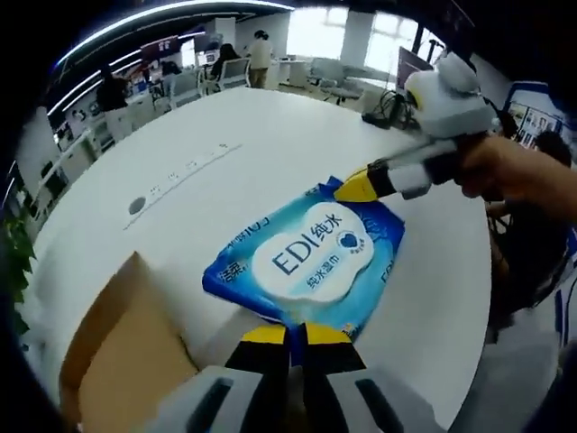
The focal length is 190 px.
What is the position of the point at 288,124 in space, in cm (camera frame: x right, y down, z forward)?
(-2.5, -27.7, 42.1)

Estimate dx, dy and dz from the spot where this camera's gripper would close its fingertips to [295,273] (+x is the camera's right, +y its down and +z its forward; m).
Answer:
(0.001, -0.023, 0.009)

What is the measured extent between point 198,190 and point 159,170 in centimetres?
15.1

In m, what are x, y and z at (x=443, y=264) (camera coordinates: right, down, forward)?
(0.215, 0.043, 0.219)

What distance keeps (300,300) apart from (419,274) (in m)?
0.179

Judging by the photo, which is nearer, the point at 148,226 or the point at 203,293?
the point at 203,293

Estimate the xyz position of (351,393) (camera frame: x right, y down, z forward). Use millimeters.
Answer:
(18, 52, 45)

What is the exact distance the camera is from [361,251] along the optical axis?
157mm

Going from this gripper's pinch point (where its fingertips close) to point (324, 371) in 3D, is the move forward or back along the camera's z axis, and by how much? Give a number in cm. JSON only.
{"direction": "back", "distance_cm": 6.5}

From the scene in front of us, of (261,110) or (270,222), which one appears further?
(261,110)

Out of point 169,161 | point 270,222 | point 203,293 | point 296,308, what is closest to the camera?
point 296,308

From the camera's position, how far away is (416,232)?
0.816 ft

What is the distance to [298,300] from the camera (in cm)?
12.3

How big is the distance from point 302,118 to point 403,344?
541mm

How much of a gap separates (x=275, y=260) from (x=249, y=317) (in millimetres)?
79

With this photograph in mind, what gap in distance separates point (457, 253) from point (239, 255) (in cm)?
32.4

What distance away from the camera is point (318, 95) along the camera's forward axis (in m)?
2.963

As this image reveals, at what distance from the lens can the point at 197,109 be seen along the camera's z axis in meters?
0.528

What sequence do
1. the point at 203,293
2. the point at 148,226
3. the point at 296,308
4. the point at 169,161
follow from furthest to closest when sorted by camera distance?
1. the point at 169,161
2. the point at 148,226
3. the point at 203,293
4. the point at 296,308

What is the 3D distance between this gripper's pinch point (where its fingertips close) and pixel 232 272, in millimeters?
49

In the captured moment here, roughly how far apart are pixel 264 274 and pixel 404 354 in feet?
0.564

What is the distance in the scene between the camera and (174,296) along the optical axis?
174mm

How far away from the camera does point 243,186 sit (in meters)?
0.277

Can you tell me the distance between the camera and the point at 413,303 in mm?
186

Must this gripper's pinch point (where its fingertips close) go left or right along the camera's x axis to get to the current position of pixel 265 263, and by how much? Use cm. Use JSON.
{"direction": "left", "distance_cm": 2.1}

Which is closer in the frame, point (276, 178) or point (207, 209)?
point (207, 209)

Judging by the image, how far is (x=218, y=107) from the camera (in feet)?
1.710
